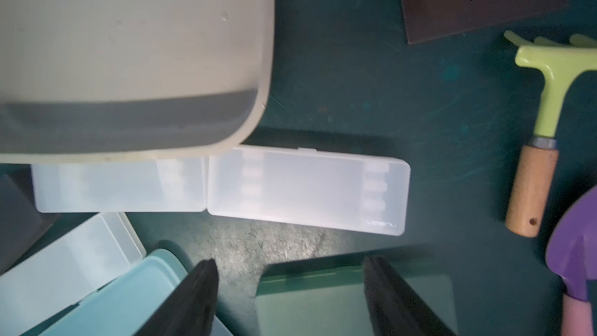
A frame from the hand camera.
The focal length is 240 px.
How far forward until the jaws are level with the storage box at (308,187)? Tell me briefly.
13.2 centimetres from the fingertips.
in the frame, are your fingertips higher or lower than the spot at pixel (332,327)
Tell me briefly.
In the frame, the fingertips appear higher than the spot at pixel (332,327).
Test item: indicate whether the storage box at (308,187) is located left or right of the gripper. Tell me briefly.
The storage box at (308,187)? right.
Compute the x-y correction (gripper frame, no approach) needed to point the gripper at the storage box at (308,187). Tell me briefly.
You'd move 1.8 centimetres right and 5.1 centimetres down.
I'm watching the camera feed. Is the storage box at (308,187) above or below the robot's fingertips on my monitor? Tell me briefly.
The storage box at (308,187) appears above the robot's fingertips in the photo.
